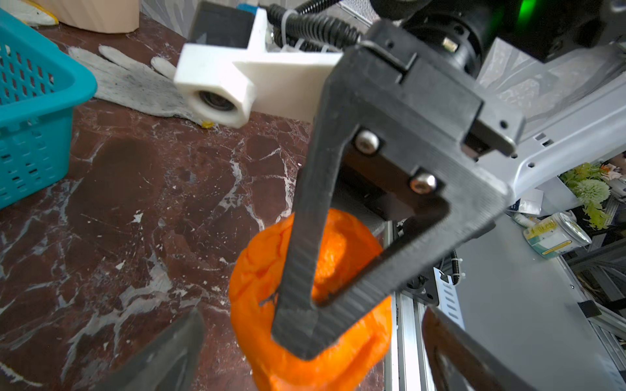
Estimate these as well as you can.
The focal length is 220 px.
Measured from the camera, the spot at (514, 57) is 44 cm away.
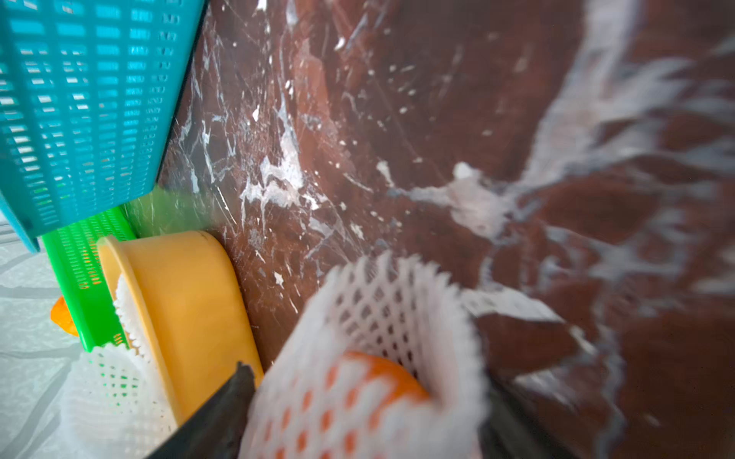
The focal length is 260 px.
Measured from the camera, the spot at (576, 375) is 8 cm away.
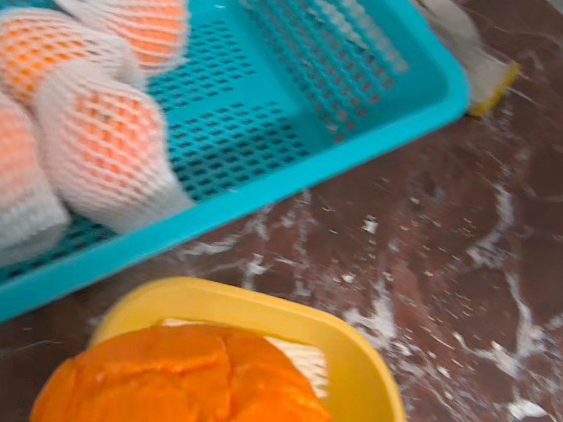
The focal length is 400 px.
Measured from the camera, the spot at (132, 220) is 23 cm away.
